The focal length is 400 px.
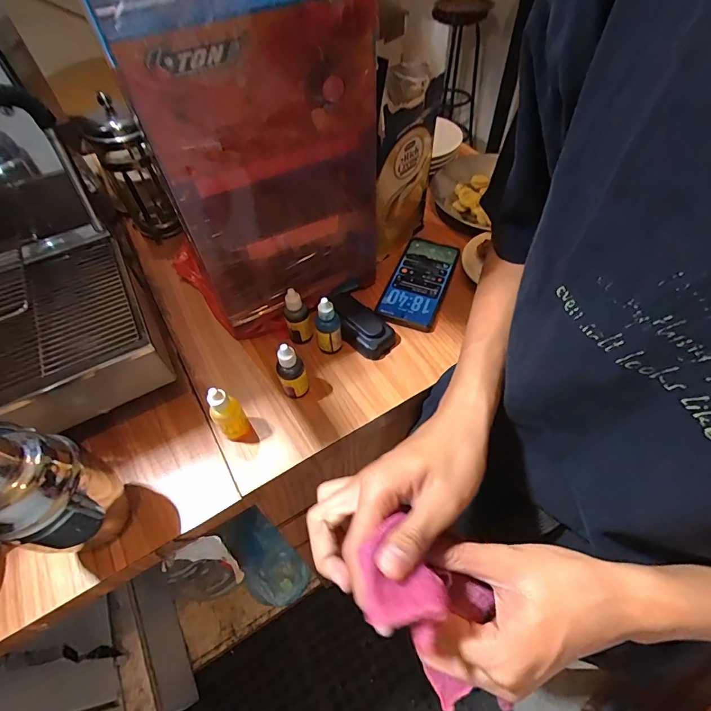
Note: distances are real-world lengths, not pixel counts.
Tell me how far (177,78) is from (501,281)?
0.299 m

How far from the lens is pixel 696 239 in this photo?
0.560 feet

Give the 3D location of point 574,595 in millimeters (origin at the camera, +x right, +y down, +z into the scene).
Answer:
(126, 138, 232)

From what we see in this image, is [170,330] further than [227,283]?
Yes

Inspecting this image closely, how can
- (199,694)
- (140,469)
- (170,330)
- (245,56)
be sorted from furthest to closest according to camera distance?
(199,694) > (170,330) > (140,469) > (245,56)

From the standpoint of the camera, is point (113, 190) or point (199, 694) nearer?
point (113, 190)

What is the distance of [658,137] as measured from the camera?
6.91 inches

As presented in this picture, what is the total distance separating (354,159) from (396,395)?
0.258m

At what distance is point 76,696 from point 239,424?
2.714 feet

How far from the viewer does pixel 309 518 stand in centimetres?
28.9

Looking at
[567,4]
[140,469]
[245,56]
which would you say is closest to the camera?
[567,4]

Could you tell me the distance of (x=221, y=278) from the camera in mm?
437

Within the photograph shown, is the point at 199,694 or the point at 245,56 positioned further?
the point at 199,694

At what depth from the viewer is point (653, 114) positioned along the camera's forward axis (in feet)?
0.578

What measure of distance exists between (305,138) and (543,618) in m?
0.406

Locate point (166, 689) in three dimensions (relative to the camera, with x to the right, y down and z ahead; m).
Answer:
(-0.487, 0.862, 1.037)

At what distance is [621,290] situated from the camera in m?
0.206

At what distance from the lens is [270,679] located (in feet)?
3.553

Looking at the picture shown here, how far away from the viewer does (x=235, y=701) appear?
105.7cm

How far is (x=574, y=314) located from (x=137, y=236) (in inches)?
25.60

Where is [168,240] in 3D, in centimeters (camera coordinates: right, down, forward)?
(-29.7, -18.3, 63.9)

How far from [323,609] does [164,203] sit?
1172 millimetres

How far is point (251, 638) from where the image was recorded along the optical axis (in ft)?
3.821
